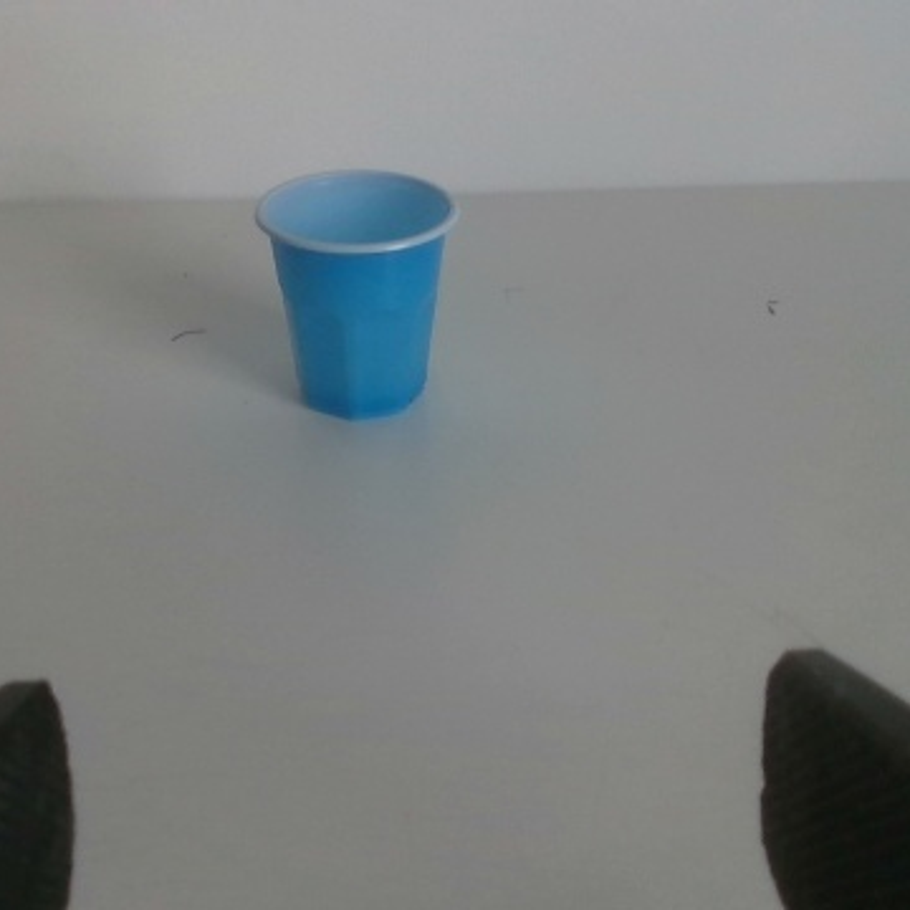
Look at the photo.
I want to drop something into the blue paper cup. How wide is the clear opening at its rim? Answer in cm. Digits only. 6.2
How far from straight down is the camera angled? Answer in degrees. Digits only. 56
